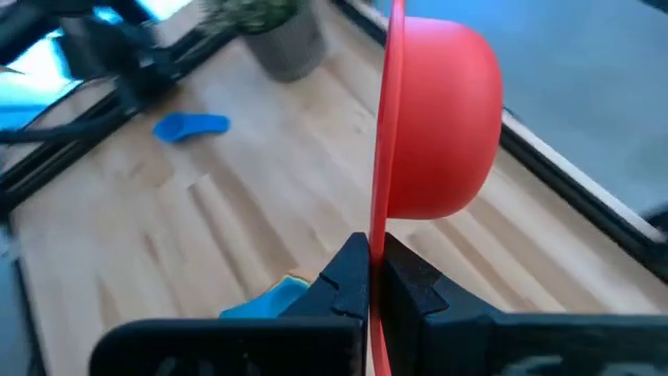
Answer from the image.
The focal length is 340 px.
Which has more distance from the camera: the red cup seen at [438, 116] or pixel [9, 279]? I'd go with pixel [9, 279].
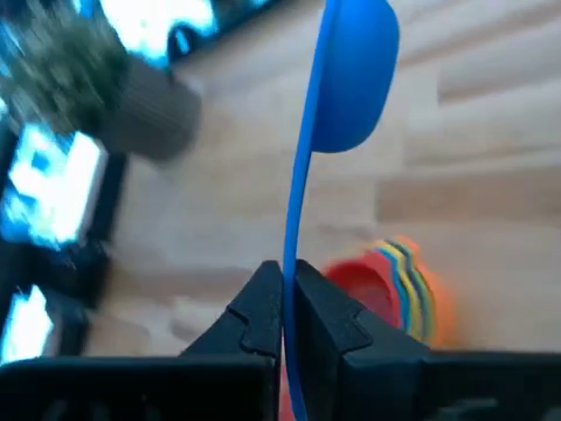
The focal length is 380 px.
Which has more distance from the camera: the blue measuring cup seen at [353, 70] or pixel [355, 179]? I'd go with pixel [355, 179].
